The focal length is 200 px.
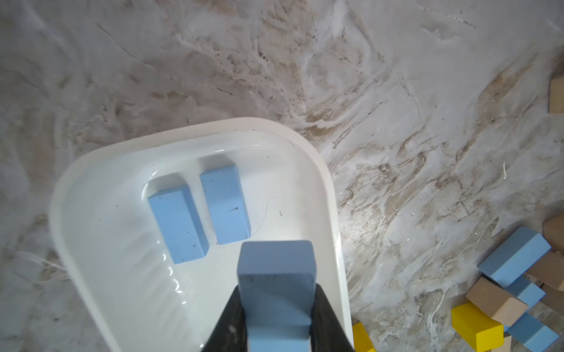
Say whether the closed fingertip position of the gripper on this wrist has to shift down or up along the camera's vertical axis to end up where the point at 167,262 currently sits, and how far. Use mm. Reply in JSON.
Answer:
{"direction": "down", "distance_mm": 22}

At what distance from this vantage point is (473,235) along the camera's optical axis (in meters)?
0.212

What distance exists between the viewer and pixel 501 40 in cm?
16.4

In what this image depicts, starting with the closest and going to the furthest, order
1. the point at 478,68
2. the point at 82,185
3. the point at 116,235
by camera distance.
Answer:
1. the point at 82,185
2. the point at 116,235
3. the point at 478,68

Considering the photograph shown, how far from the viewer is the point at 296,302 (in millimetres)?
74

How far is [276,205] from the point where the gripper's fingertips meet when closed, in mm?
91

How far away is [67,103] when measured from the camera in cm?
15.2

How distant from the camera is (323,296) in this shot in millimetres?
82

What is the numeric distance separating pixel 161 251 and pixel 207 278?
0.161 ft

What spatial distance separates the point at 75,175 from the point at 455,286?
353mm

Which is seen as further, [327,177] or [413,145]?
[413,145]

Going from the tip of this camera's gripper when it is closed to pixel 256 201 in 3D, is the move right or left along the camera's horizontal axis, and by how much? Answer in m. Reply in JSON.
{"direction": "left", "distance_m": 0.021}

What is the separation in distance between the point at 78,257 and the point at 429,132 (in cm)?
27.6

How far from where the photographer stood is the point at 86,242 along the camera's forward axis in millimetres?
121

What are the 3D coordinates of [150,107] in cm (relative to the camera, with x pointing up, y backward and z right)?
(5.5, -15.7, -10.2)

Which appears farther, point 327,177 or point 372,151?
point 372,151

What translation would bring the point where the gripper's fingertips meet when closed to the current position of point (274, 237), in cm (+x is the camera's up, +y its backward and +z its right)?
(0.0, -9.4, -0.4)

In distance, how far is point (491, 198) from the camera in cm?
20.2

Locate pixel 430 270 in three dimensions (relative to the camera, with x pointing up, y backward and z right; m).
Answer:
(-0.093, -0.219, 0.169)

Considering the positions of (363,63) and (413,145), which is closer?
(363,63)

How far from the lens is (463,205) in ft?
0.661

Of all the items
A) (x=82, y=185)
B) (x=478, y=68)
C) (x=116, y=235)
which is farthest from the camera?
(x=478, y=68)

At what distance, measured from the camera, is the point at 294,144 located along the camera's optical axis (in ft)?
0.361

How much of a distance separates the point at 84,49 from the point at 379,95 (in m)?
0.230

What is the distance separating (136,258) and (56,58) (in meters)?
0.151

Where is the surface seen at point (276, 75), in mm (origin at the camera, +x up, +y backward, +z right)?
(79, -158, -2)

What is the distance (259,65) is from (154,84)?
0.082 metres
